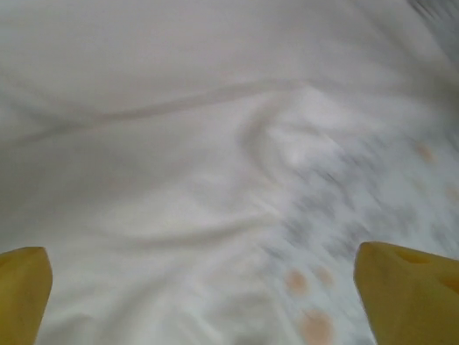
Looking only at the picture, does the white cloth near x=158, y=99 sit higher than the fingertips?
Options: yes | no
yes
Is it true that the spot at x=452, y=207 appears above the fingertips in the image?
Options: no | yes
yes
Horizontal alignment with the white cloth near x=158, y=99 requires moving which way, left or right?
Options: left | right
left
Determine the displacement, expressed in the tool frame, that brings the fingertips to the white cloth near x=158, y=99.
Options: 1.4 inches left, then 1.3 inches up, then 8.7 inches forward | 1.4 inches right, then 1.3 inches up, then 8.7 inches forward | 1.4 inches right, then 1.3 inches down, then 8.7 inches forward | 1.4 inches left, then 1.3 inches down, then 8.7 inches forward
1.4 inches left, then 1.3 inches down, then 8.7 inches forward
